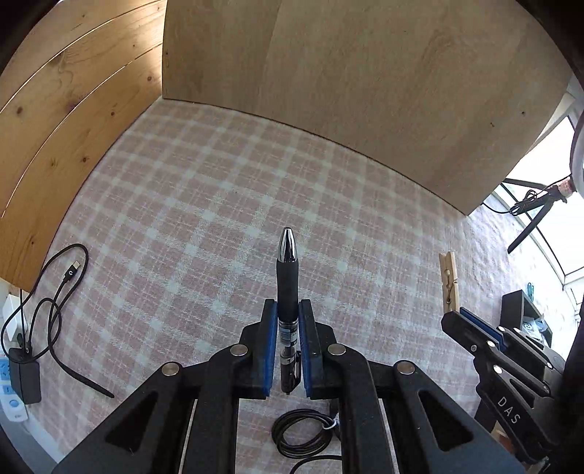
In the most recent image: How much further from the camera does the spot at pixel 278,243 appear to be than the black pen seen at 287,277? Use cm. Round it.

~9 centimeters

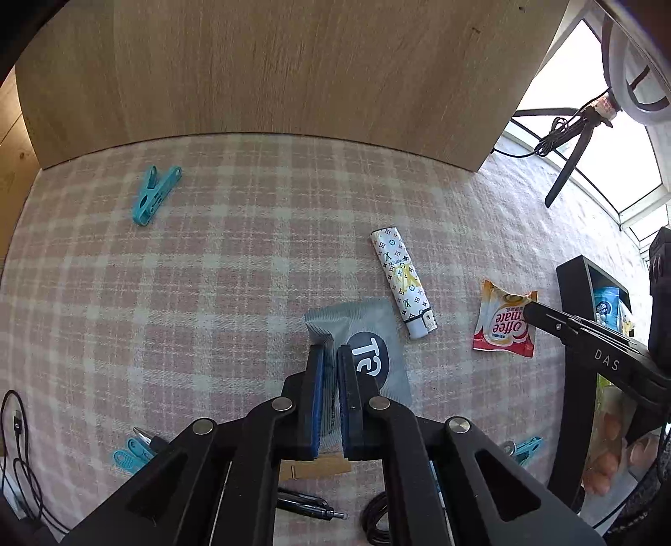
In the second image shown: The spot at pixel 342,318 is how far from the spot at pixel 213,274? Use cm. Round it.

~9 centimeters

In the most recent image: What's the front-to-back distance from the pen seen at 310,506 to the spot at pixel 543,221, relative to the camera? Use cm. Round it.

~15 centimeters

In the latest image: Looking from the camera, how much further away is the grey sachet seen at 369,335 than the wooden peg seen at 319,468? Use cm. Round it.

~4 centimeters

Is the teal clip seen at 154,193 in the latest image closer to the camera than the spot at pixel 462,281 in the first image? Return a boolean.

True

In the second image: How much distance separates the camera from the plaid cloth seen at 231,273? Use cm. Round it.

~16 centimeters

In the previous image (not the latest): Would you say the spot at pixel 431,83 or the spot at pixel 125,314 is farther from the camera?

The spot at pixel 431,83

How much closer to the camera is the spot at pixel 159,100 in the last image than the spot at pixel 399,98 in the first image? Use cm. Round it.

7 centimeters

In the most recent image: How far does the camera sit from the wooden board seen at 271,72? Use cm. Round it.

~14 centimeters

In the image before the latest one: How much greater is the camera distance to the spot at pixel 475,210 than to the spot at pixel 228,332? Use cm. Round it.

~11 centimeters

